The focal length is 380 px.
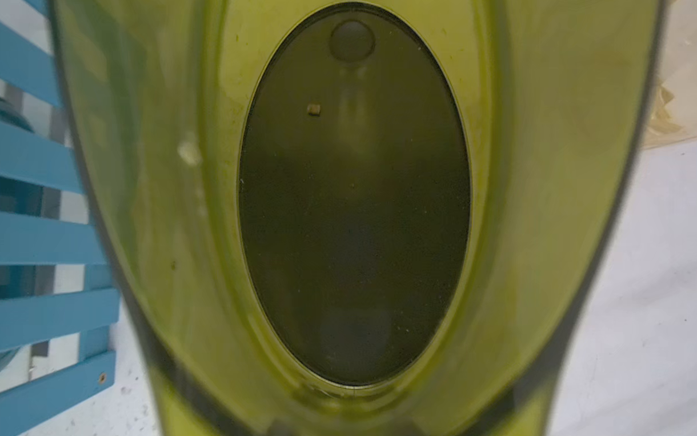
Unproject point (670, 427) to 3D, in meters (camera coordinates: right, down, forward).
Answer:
(0.198, 0.120, 0.233)

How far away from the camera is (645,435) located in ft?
0.76

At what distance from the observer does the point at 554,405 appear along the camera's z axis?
235 millimetres

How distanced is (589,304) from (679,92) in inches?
4.84

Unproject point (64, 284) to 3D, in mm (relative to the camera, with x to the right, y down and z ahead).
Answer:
(-178, 39, 239)

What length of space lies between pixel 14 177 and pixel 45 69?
0.05 m

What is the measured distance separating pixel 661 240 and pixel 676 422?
0.10 metres

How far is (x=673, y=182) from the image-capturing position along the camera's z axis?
248mm

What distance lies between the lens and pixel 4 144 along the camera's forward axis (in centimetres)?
16.9

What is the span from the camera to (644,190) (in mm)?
248

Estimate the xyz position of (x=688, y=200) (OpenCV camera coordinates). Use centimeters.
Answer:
(21.7, -1.0, 24.6)

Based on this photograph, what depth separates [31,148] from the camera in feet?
0.59

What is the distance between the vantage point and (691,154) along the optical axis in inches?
9.80

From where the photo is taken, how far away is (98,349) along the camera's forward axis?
0.24 metres

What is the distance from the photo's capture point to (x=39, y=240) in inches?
7.46
